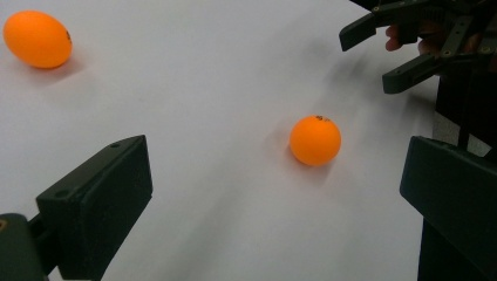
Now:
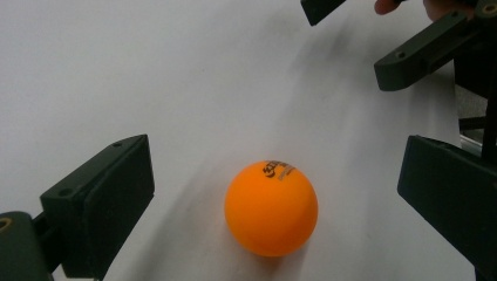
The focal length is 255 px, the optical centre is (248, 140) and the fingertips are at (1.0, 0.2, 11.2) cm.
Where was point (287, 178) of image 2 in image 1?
[328, 122]
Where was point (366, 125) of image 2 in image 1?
[370, 122]
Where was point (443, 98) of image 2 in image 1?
[425, 116]
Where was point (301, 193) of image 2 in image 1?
[333, 131]
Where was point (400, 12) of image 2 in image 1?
[401, 51]
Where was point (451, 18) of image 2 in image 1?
[427, 55]
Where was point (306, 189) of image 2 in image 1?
[336, 130]
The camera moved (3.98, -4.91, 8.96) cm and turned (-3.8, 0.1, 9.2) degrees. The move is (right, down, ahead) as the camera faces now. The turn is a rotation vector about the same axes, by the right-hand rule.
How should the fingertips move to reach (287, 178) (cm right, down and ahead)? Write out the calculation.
Match in image 1: (328, 122)
Lens distortion: small
Without the rotation = (328, 122) rotated by (3.8, -0.1, -9.2) degrees = (323, 92)
Disparity in y = 92 - 178 = -86 px
Pixels from centre = 92 - 140 = -48 px
Depth = (focal length * move down - pixels from centre * move ahead) / disparity = (255 * (-4.91) - (-48) * 8.96) / (-86) = (-1252.05 - (-430.08)) / (-86) = -821.97 / (-86) = 9.6 cm
Right of the camera = (x - centre x) * depth / focal length = (287 - 248) * 9.6 / 255 = 1.5 cm
Down from the camera = (y - centre y) * depth / focal length = (178 - 140) * 9.6 / 255 = 1.4 cm
From the fingertips = (right, down, depth) - fingertips = (1.5, 1.4, 9.6) - (1.0, 0.2, 11.2) = (0.5, 1.2, -1.6) cm
Would closing now pinch that exact spot? yes
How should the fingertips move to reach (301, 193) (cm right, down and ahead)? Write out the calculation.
Match in image 1: (333, 131)
Lens distortion: small
Without the rotation = (333, 131) rotated by (3.8, -0.1, -9.2) degrees = (329, 101)
Disparity in y = 101 - 193 = -92 px
Pixels from centre = 101 - 140 = -39 px
Depth = (focal length * move down - pixels from centre * move ahead) / disparity = (255 * (-4.91) - (-39) * 8.96) / (-92) = (-1252.05 - (-349.44)) / (-92) = -902.61 / (-92) = 9.8 cm
Right of the camera = (x - centre x) * depth / focal length = (301 - 248) * 9.8 / 255 = 2.0 cm
Down from the camera = (y - centre y) * depth / focal length = (193 - 140) * 9.8 / 255 = 2.0 cm
From the fingertips = (right, down, depth) - fingertips = (2.0, 2.0, 9.8) - (1.0, 0.2, 11.2) = (1.0, 1.8, -1.4) cm
Would closing now pinch that exact spot? maybe
